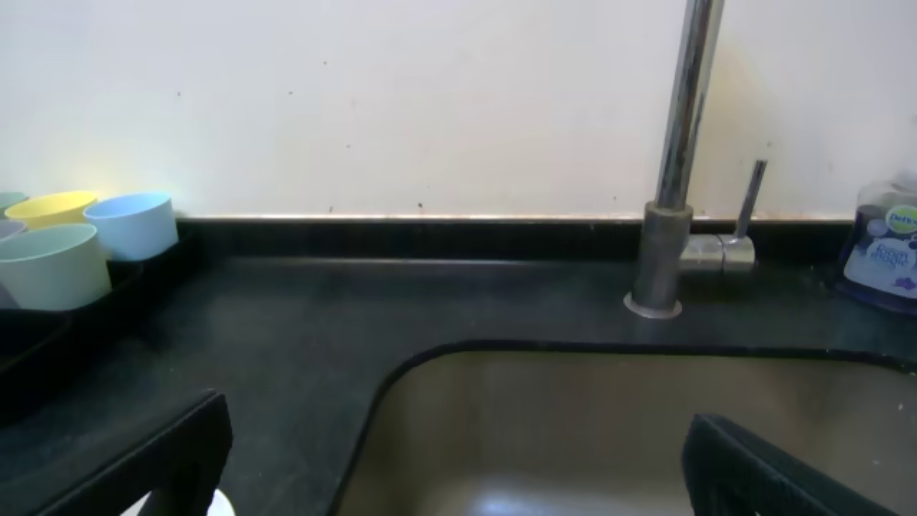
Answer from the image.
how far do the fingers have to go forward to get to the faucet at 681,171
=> ~25.7 cm
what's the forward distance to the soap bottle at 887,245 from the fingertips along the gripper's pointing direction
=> ~24.6 cm
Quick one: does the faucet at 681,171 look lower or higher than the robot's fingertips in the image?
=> Higher
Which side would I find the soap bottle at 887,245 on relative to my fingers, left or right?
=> Right
